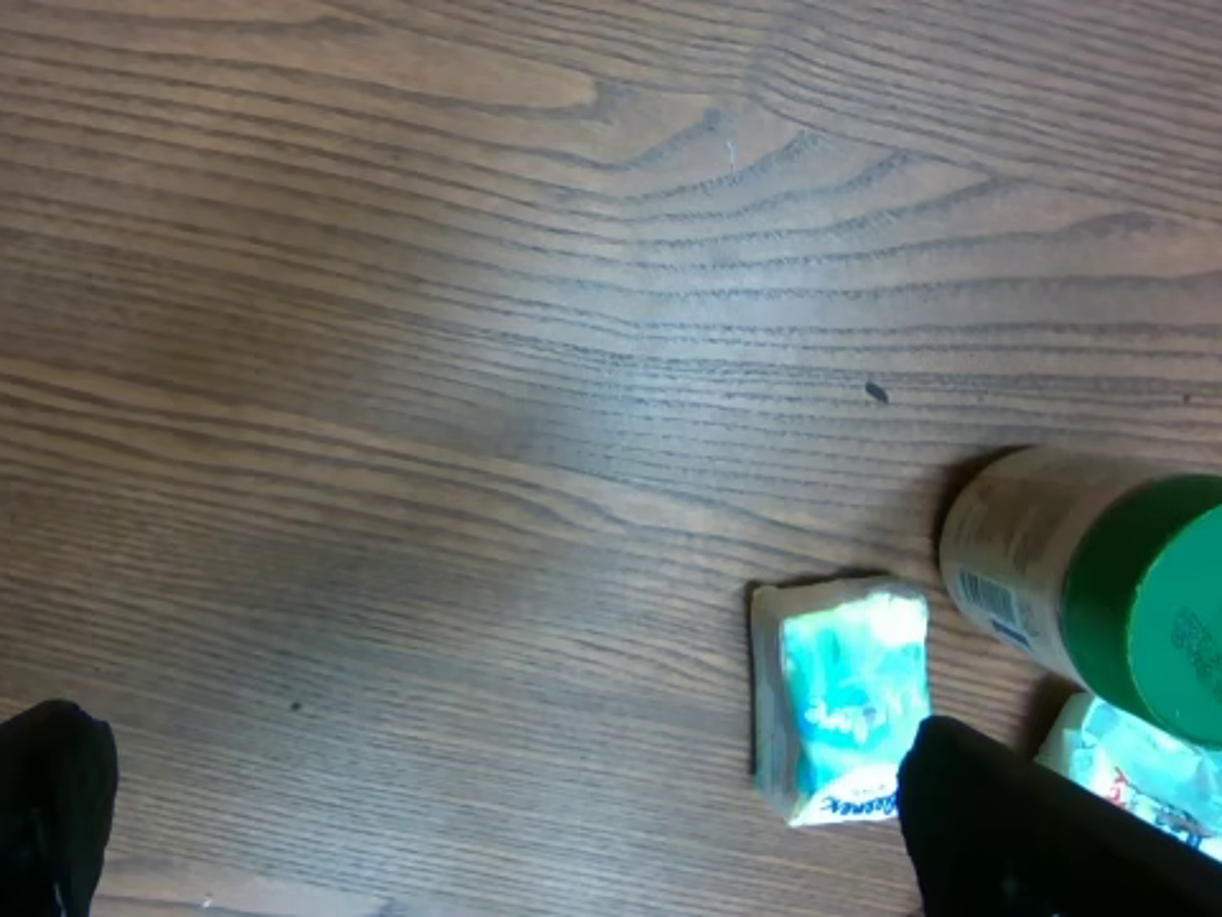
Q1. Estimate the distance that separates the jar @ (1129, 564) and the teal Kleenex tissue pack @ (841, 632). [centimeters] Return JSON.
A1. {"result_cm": 7.7}

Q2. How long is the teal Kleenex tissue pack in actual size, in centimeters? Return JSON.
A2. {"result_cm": 7.5}

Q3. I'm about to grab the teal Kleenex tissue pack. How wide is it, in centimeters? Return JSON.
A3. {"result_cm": 5.1}

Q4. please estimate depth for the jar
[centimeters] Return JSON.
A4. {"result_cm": 19.9}

